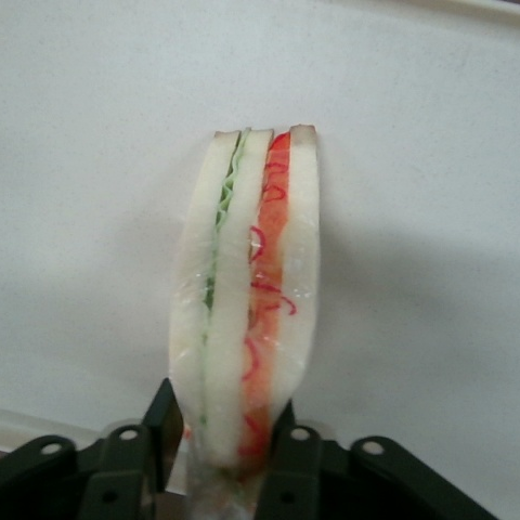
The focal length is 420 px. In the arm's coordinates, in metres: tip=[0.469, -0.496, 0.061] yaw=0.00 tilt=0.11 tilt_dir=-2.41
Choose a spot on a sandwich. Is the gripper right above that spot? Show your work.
Sandwich: at (245, 325)
Where the gripper would land: (227, 400)
Offset right in the picture ~ 0.011 m
Offset up in the picture ~ 0.041 m
Picture right, in the arm's axes = (cos(yaw), sin(yaw)) = (cos(0.00), sin(0.00)) = (1.000, 0.000)
Picture up, in the arm's axes = (-sin(yaw), cos(yaw)) = (0.000, 1.000)
Move = offset right * picture right + offset up * picture up = 0.011 * (1.000, 0.000) + 0.041 * (0.000, 1.000) = (0.011, 0.041) m
New position = tip + move = (0.469, -0.496) + (0.011, 0.041) = (0.480, -0.455) m
Length of the move = sqrt(0.011**2 + 0.041**2) = 0.042 m
Lined up (within 0.02 m)? 0.042 >= 0.02, so no
